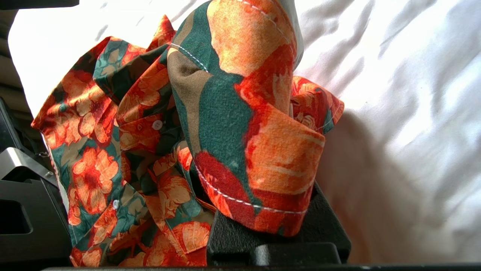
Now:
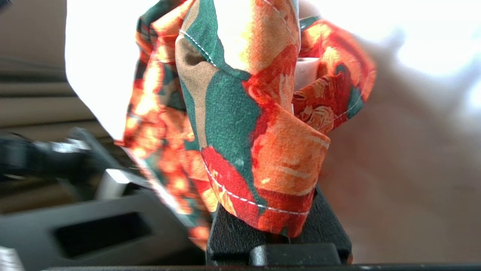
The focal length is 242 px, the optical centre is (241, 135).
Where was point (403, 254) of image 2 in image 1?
out of view
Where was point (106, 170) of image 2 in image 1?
[8, 148]
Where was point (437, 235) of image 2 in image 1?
out of view
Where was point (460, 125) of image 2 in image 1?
[347, 200]
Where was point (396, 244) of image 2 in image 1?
out of view
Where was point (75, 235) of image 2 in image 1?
out of view
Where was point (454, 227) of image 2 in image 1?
out of view
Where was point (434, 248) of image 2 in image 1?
out of view
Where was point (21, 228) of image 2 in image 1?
out of view
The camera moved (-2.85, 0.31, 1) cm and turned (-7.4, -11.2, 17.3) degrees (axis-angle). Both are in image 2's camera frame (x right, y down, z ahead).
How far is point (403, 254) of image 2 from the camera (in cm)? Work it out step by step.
Same point in image 1: out of view, so can't triangulate
Depth by eye ≈ 23.7 cm
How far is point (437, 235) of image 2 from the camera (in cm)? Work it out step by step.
Same point in image 1: out of view, so can't triangulate
Depth by eye ≈ 21.8 cm
